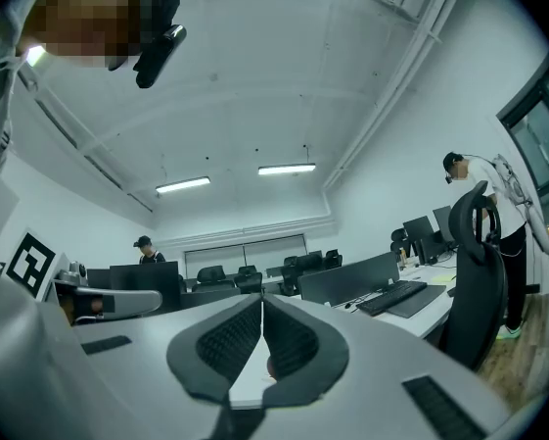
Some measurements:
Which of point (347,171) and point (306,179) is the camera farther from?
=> point (306,179)
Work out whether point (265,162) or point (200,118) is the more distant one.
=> point (265,162)
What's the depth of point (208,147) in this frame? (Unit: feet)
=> 8.6
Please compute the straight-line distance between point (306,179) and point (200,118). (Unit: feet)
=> 10.3
